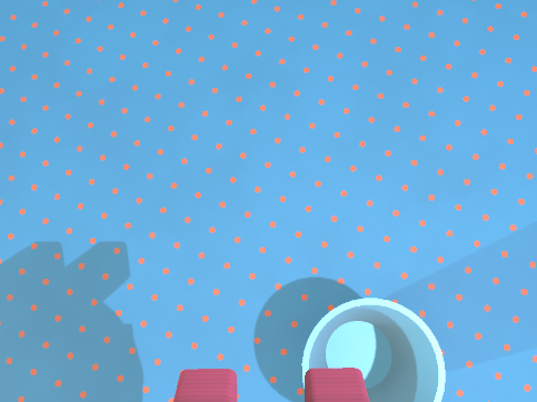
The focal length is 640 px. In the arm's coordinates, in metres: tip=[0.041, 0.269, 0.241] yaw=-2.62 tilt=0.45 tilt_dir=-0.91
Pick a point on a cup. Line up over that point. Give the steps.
Cup: at (384, 362)
Where the gripper would land: (300, 332)
Error right in the image ≈ 0.050 m
Error up in the image ≈ -0.017 m
Image right, in the arm's axes = (cos(yaw), sin(yaw)) = (cos(-2.62), sin(-2.62)) = (-0.867, -0.498)
Image up, in the arm's axes = (-sin(yaw), cos(yaw)) = (0.498, -0.867)
Move = error right × image right + error up × image up = 0.050 × (-0.867, -0.498) + (-0.017) × (0.498, -0.867) = (-0.052, -0.010) m
Target = tip + move = (0.041, 0.269) + (-0.052, -0.010) = (-0.011, 0.259) m
Distance to move = √((-0.052)² + (-0.010)²) = 0.053 m
Already lined up (within 0.02 m)? 0.053 ≥ 0.02, so no
